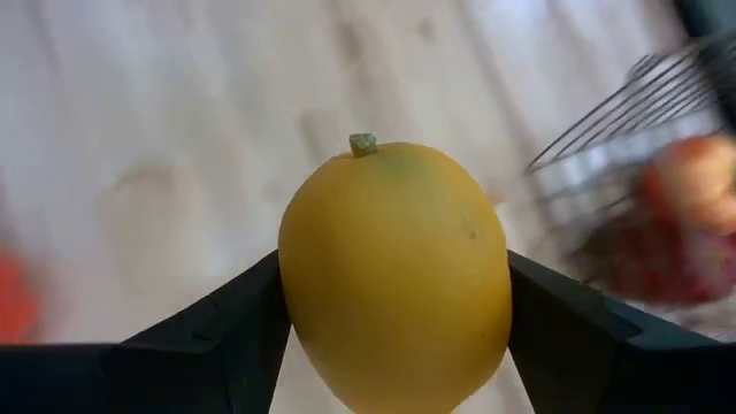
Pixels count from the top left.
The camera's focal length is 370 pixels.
What's the camera depth reading for the yellow lemon-like fruit @ <395, 276> (millimetres)? Answer in JSON.
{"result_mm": 74}
What's the camera depth reading for pixel <124, 257> (millimetres)? Answer in JSON.
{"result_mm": 226}
What's the camera depth reading for pixel <694, 107> (millimetres)? Answer in JSON.
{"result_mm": 364}
What's the camera depth reading for pixel <717, 242> (millimetres)? Answer in JSON.
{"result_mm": 237}
What's the camera depth reading for pixel <332, 385> (millimetres)? Answer in JSON.
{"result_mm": 91}
What's the camera depth reading for pixel <375, 276> (millimetres)? Answer in JSON.
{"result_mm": 75}
Find the distance between pixel <589, 91> and the camera. Use millimetres. Answer in JSON.
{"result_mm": 337}
